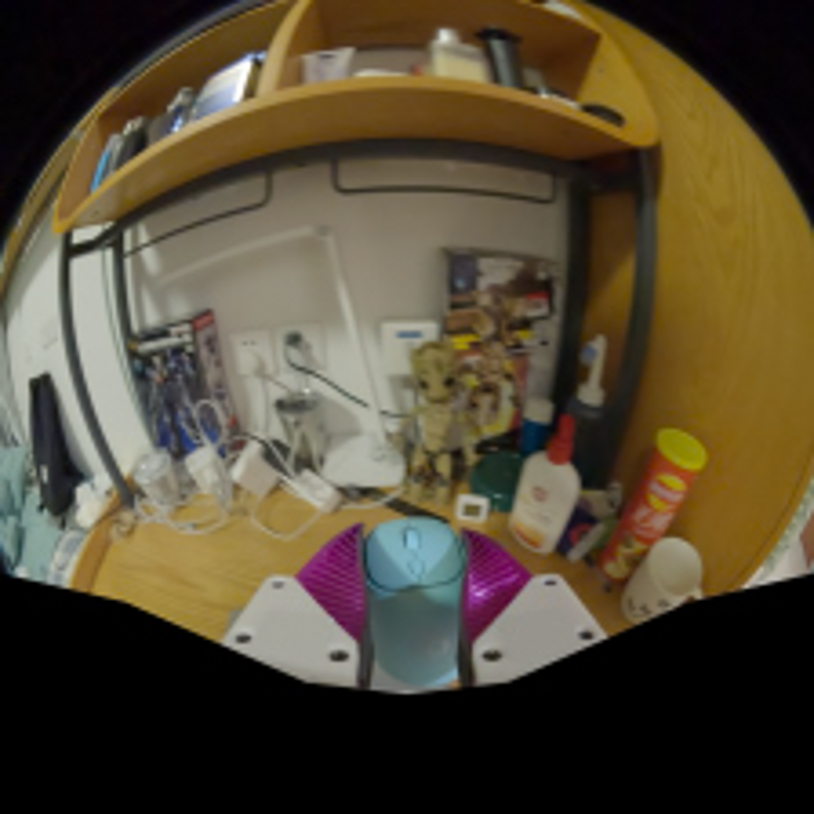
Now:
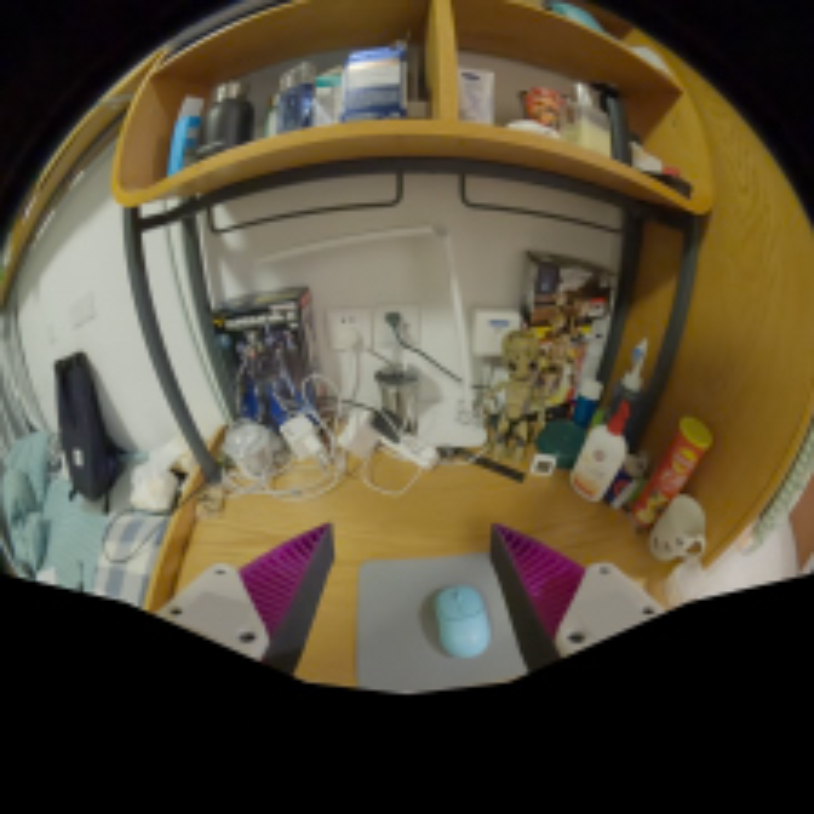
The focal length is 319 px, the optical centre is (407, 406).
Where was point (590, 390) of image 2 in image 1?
[538, 412]
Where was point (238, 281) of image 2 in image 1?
[155, 307]
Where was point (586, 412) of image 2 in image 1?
[537, 440]
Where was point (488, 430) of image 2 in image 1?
[407, 467]
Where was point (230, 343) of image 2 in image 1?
[141, 368]
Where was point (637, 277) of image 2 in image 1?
[591, 267]
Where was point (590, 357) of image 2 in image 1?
[536, 371]
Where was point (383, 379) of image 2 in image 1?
[282, 408]
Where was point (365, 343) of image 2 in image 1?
[268, 368]
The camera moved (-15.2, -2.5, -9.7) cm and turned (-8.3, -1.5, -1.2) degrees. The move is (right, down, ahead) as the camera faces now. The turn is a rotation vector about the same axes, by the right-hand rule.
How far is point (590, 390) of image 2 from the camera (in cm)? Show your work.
In image 1: (538, 412)
Lens distortion: too large to triangulate
Estimated depth: about 58.0 cm
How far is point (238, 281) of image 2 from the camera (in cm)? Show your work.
In image 1: (155, 307)
Lens distortion: too large to triangulate
Estimated depth: about 53.5 cm
